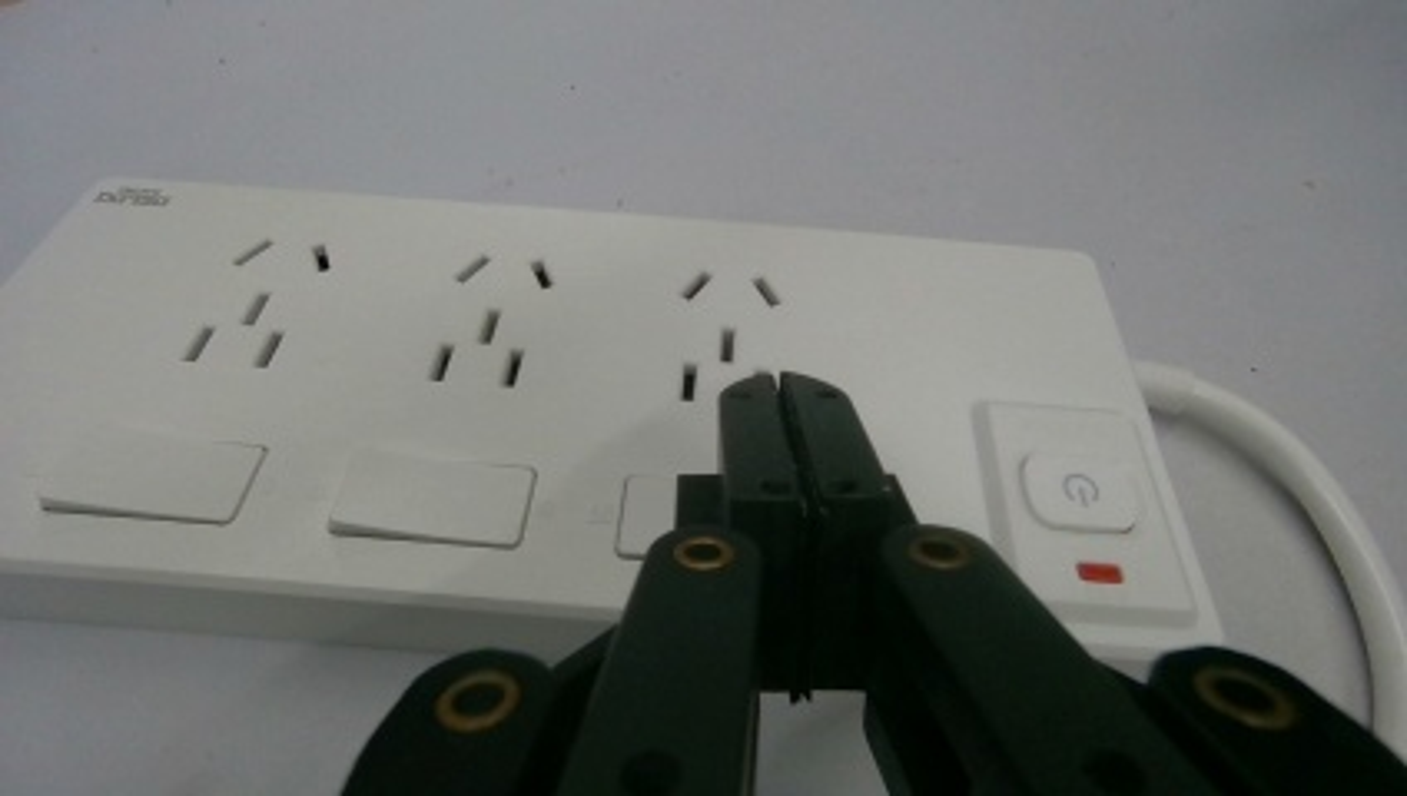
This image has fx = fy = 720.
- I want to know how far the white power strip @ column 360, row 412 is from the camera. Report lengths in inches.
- Looks like 4.8 inches.
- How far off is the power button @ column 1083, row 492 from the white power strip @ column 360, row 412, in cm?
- 12.0 centimetres
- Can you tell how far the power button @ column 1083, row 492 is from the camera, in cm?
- That's 11.6 centimetres.
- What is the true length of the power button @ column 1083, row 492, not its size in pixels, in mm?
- It's about 18 millimetres long.
